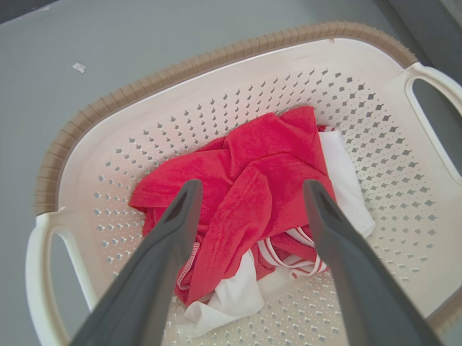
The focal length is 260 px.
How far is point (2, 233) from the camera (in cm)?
25.2
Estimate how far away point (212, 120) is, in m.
0.239
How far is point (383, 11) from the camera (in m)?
0.399
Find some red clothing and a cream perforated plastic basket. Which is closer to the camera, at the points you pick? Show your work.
Red clothing: pixel (253, 166), depth: about 24.8 cm
Cream perforated plastic basket: pixel (334, 66), depth: about 22.2 cm
Depths: 22.2 < 24.8
Closer to the camera: cream perforated plastic basket
